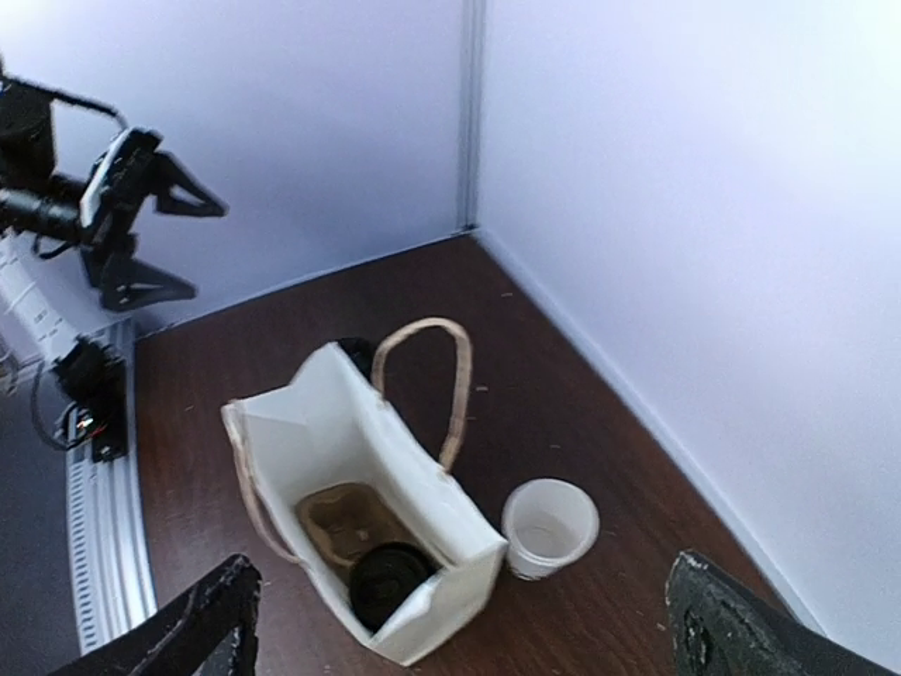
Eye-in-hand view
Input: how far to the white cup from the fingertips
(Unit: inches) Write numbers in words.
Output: sixteen inches
